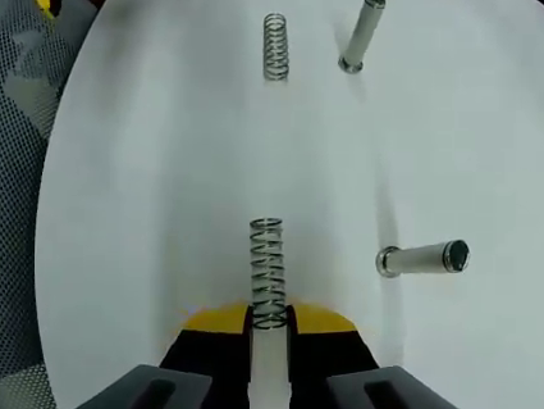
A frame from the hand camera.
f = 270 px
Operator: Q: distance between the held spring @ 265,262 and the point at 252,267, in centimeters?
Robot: 0.7 cm.
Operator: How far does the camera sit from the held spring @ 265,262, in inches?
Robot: 5.1 in.
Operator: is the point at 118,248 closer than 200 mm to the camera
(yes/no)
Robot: Yes.
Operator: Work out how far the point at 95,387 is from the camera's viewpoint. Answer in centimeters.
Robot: 10.8 cm.
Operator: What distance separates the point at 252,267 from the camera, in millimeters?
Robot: 130 mm.
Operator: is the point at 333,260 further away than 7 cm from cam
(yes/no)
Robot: Yes.
